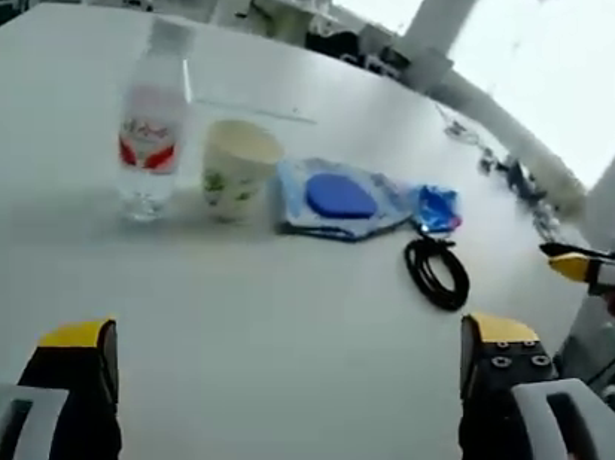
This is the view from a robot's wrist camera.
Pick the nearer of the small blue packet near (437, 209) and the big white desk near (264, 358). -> The big white desk.
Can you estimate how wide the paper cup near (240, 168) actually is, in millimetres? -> 63 mm.
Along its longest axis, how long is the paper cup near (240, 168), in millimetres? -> 101 mm.
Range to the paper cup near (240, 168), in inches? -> 10.7 in.
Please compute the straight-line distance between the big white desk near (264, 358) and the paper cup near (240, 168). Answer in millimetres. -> 159 mm.
